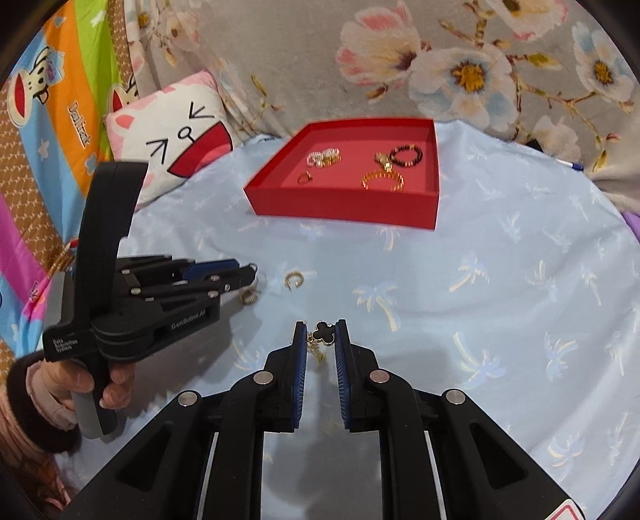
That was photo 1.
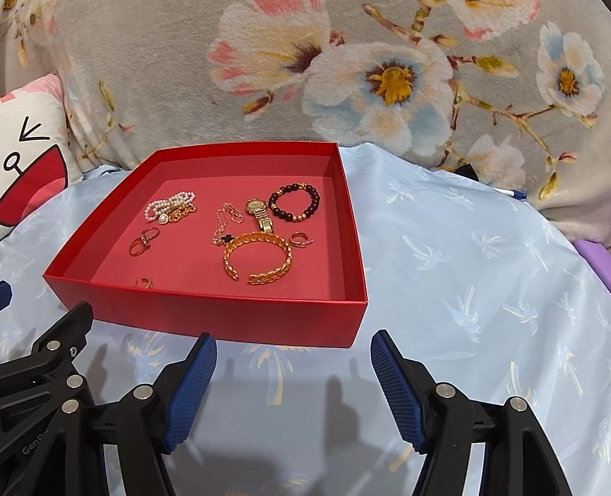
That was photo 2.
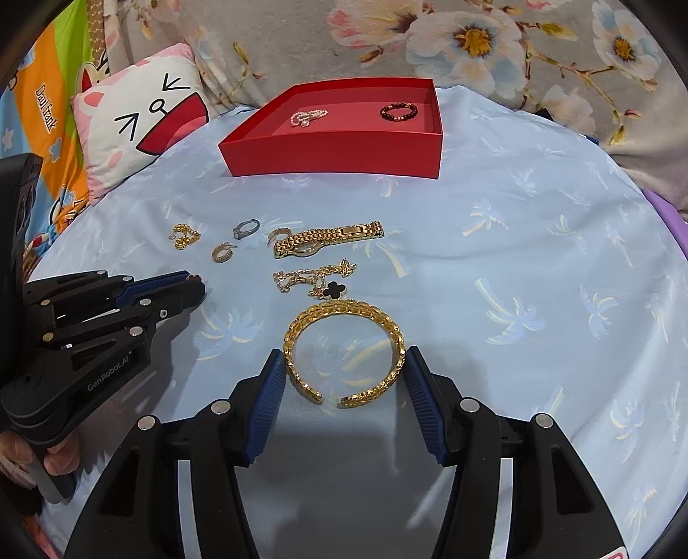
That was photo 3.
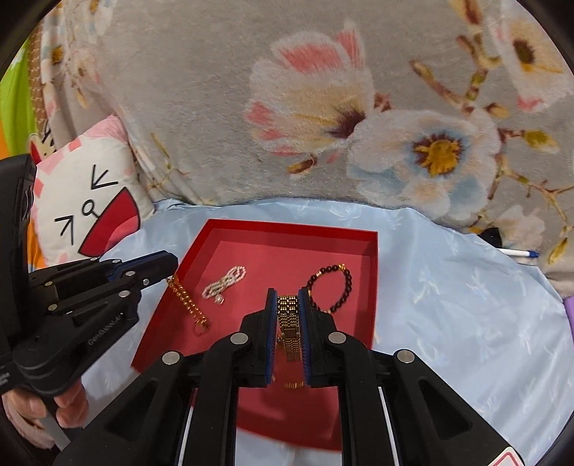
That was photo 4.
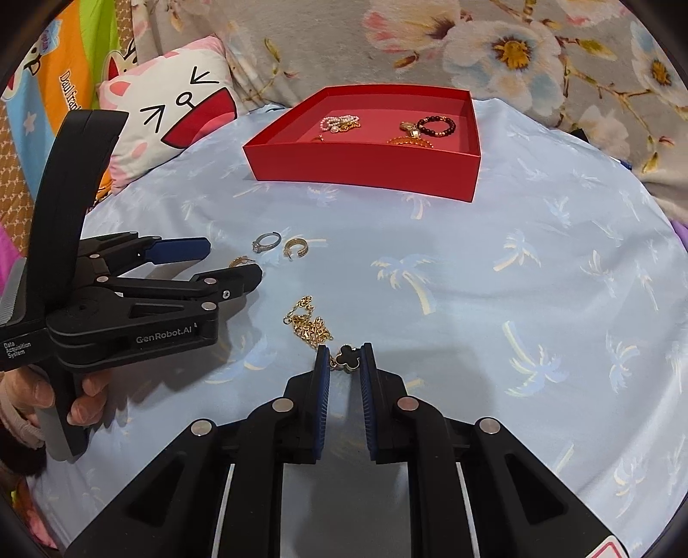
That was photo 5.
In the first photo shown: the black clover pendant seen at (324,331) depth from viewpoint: 128 mm
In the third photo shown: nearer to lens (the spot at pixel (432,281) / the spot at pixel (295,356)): the spot at pixel (295,356)
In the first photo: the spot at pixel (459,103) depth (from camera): 348 mm
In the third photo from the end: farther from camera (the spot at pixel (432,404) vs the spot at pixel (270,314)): the spot at pixel (270,314)
